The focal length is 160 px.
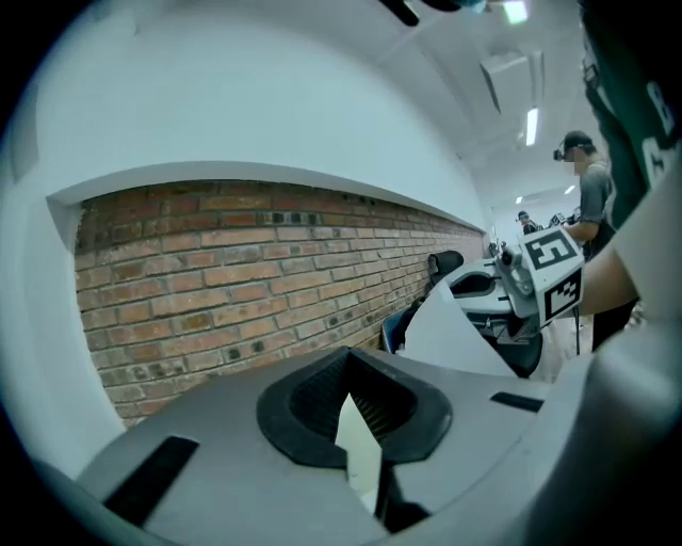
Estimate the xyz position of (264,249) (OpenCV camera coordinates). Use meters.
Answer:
(-0.260, -0.074, 0.495)

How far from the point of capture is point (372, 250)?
2.593 feet

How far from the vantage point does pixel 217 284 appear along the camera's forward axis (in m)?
0.40

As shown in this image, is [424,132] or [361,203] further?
[424,132]

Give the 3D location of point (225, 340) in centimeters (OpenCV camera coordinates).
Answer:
(-35.5, 20.8, 39.7)

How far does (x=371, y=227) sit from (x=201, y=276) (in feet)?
2.41

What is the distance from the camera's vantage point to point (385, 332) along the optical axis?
0.75 meters

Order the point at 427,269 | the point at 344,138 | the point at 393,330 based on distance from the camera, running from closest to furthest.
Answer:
1. the point at 344,138
2. the point at 393,330
3. the point at 427,269

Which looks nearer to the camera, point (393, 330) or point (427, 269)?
point (393, 330)

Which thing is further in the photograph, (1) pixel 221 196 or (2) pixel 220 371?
(1) pixel 221 196

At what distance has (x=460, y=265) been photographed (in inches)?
45.21

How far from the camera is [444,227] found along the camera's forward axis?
1.49 metres

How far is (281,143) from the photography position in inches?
15.41

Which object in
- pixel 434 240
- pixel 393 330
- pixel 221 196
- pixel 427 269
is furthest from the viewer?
pixel 434 240

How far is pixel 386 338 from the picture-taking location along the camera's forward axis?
73.2 cm

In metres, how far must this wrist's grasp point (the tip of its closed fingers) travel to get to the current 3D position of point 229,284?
0.47

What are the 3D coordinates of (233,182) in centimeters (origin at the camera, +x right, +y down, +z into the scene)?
(-36.6, -29.5, 43.5)

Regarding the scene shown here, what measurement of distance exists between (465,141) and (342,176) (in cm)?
356.3

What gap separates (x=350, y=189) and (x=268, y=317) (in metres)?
0.58

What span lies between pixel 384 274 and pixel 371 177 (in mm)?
473

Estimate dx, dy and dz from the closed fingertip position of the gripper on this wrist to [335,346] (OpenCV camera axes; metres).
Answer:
(-0.045, 0.251, 0.510)

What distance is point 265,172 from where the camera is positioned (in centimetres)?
40.4

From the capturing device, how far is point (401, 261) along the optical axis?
36.66 inches

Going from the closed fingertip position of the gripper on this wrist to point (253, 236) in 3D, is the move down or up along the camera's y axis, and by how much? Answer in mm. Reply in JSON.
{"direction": "up", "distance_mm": 167}

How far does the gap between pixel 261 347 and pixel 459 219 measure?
6.728 ft

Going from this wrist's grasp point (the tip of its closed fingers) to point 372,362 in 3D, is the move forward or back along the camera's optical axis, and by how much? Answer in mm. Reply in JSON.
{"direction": "back", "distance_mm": 22}

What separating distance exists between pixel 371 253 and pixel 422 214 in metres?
0.72
